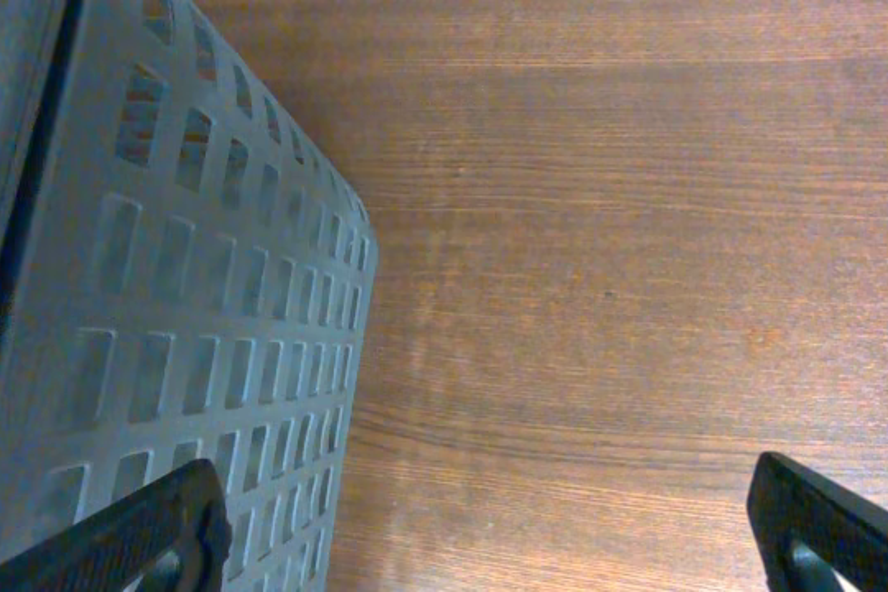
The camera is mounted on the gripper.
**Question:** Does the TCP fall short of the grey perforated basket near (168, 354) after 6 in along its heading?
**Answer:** no

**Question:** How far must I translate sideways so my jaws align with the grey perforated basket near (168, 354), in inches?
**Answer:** left by 4.0 in

